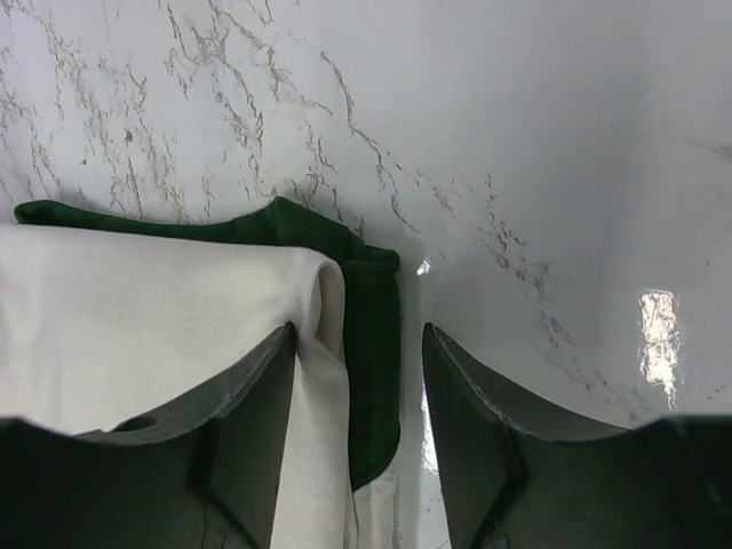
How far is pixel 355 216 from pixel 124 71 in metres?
0.133

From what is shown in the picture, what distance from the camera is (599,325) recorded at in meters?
0.129

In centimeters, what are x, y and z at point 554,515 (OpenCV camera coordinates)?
(2.4, 3.0, 5.5)

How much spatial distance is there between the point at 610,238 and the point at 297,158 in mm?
107

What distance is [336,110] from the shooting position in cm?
15.6

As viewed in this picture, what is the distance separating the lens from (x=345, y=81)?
152mm

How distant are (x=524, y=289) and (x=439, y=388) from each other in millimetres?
44

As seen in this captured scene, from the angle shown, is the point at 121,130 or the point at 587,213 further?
the point at 121,130

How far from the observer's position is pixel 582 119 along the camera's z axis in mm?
122

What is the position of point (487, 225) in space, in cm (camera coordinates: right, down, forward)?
(3.8, -1.5, 13.9)

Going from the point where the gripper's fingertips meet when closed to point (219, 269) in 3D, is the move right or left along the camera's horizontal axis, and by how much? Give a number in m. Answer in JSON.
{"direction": "left", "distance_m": 0.050}

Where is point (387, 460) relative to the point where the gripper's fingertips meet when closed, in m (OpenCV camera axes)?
(0.010, 0.045, 0.009)

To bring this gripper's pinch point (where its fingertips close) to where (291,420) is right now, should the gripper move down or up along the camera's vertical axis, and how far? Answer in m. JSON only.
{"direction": "down", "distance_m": 0.028}

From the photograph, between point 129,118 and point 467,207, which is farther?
point 129,118

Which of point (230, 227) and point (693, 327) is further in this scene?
point (230, 227)

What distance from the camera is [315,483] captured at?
0.150 meters

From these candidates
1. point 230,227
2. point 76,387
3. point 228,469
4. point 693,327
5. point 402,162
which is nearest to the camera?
point 228,469

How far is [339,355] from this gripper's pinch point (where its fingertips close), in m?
0.009

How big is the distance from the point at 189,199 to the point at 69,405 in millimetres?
114

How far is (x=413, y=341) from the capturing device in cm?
15.7

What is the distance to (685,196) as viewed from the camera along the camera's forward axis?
0.115 m

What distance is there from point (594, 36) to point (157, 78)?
169 millimetres

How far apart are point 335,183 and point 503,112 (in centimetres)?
6.1

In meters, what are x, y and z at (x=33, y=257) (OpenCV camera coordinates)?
(-0.159, -0.009, 0.213)

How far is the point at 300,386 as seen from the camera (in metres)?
0.146

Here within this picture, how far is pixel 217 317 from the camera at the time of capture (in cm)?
16.1

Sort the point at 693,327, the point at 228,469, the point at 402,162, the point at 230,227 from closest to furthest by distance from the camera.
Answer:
the point at 228,469 < the point at 693,327 < the point at 402,162 < the point at 230,227
